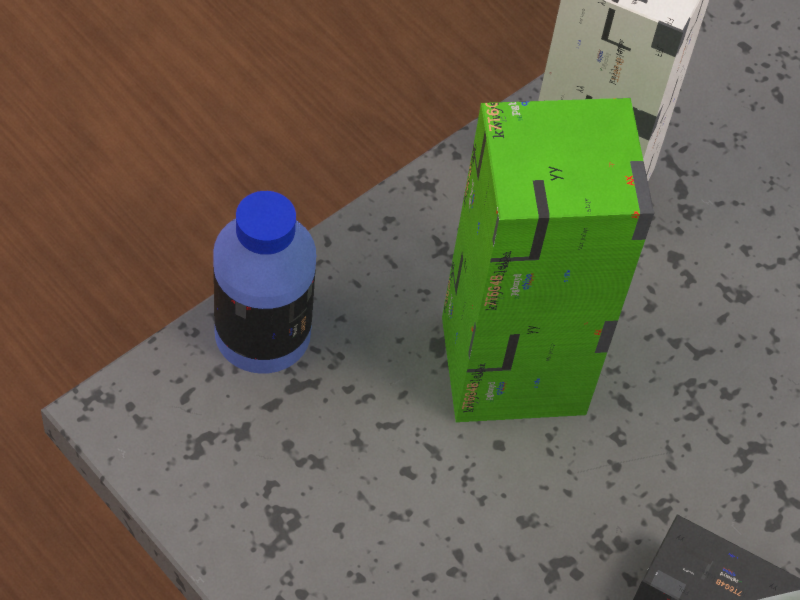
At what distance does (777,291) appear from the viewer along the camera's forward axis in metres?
1.088

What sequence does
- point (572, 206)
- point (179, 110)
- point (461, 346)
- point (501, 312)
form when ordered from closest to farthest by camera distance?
point (572, 206) < point (501, 312) < point (461, 346) < point (179, 110)

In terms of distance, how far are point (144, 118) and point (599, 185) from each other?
1132 mm

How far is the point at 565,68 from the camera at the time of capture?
3.276ft

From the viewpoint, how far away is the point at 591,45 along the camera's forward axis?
0.975 m

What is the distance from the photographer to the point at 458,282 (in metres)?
0.993

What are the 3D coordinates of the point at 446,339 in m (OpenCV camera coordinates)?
(0.026, 0.022, 1.047)

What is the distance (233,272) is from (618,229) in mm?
206

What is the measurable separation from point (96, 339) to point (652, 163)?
836 mm

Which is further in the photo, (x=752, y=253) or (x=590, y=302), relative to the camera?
(x=752, y=253)

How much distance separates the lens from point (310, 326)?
3.386ft

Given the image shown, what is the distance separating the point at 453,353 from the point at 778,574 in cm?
20.6

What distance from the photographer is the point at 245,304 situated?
3.204 ft

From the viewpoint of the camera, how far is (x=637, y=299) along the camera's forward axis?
1078 millimetres

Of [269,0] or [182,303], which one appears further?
[269,0]

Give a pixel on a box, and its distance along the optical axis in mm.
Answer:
[543, 255], 891 mm

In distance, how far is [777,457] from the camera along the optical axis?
1.032 meters

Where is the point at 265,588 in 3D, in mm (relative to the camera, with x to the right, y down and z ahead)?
(-68, 147, 970)
